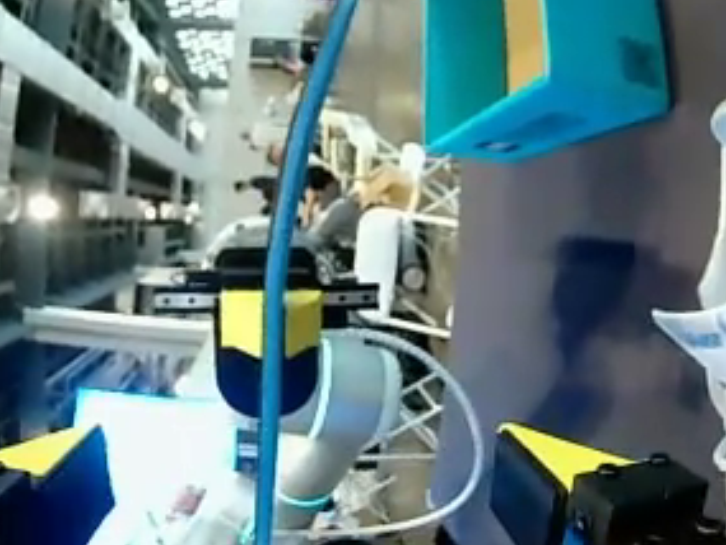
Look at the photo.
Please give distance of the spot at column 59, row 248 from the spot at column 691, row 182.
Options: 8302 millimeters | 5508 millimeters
8302 millimeters
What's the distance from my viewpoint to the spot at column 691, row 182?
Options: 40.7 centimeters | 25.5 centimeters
40.7 centimeters
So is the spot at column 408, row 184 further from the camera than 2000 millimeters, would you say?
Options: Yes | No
Yes
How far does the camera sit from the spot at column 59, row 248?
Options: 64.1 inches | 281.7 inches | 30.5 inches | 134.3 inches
281.7 inches
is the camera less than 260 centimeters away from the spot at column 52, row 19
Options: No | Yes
No
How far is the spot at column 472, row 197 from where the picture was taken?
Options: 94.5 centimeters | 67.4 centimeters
94.5 centimeters
